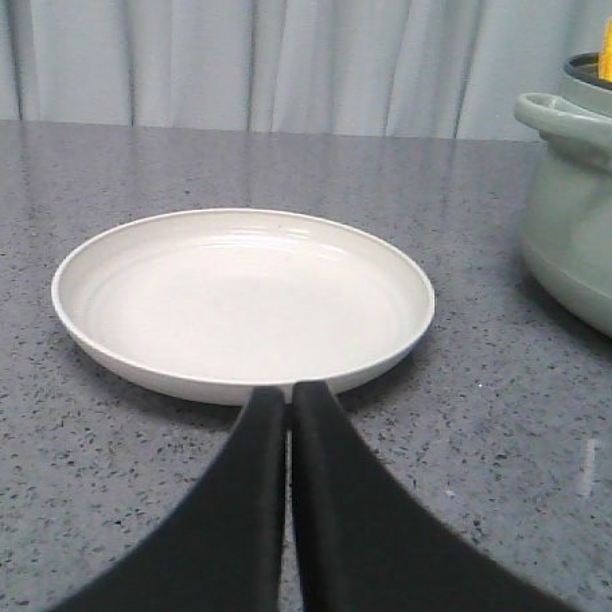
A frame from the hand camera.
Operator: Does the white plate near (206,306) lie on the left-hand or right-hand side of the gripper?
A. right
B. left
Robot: B.
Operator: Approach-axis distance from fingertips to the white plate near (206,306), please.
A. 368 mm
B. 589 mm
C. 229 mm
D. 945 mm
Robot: C.
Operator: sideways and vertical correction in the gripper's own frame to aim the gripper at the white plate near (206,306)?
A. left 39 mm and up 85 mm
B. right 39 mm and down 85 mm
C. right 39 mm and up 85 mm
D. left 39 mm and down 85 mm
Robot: D.
